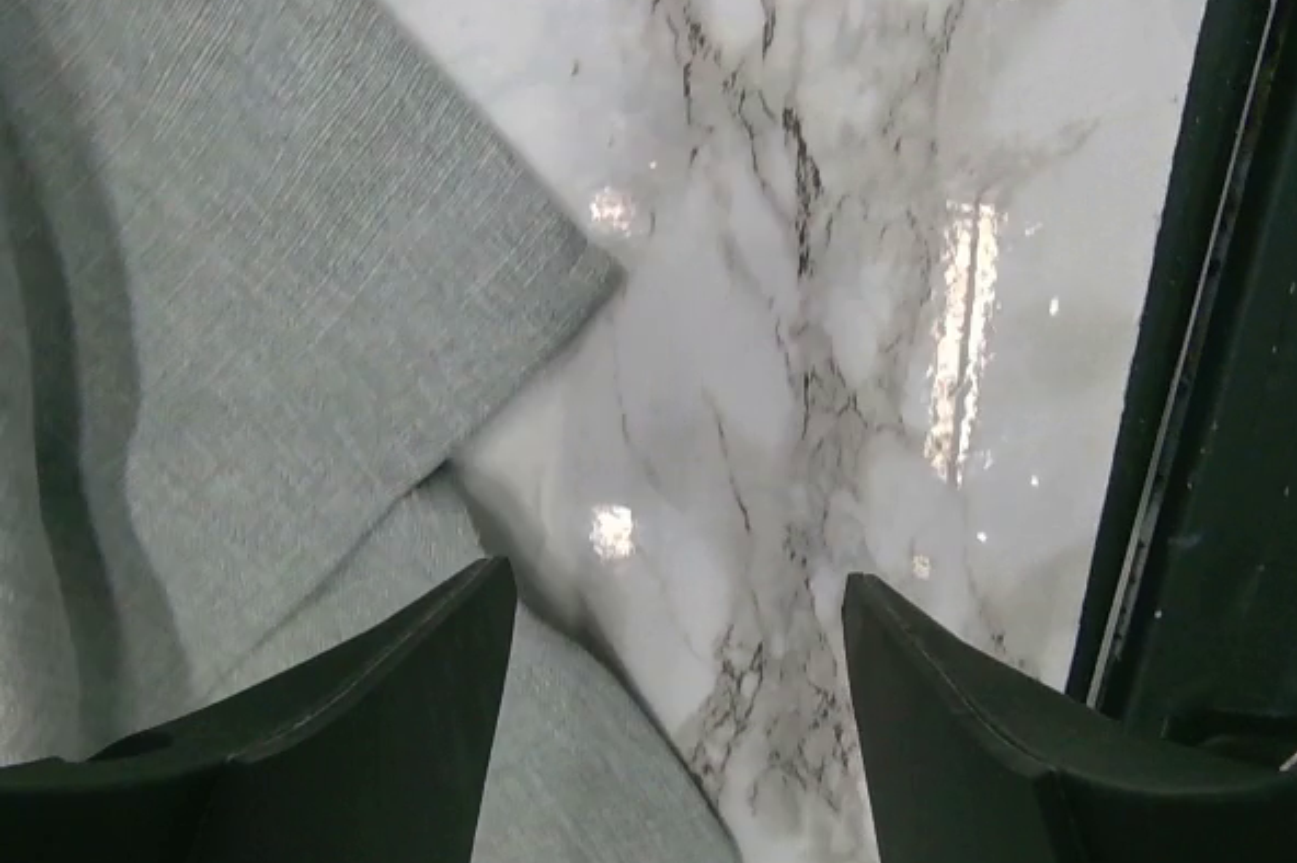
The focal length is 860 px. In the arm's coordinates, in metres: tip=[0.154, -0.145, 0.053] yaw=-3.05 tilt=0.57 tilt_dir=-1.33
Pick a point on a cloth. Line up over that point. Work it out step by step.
Cloth: pixel (285, 268)
Where the gripper would land: (696, 515)
Offset right in the picture ≈ -0.084 m
Offset up in the picture ≈ 0.053 m
Picture right, in the arm's axes = (cos(yaw), sin(yaw)) = (cos(-3.05), sin(-3.05)) = (-0.996, -0.091)
Picture up, in the arm's axes = (-sin(yaw), cos(yaw)) = (0.091, -0.996)
Move = offset right * picture right + offset up * picture up = -0.084 * (-0.996, -0.091) + 0.053 * (0.091, -0.996) = (0.088, -0.045) m
New position = tip + move = (0.154, -0.145) + (0.088, -0.045) = (0.242, -0.190) m
Distance to move = sqrt(0.088^2 + (-0.045)^2) = 0.099 m
Already lined up (within 0.02 m)? 0.099 >= 0.02, so no
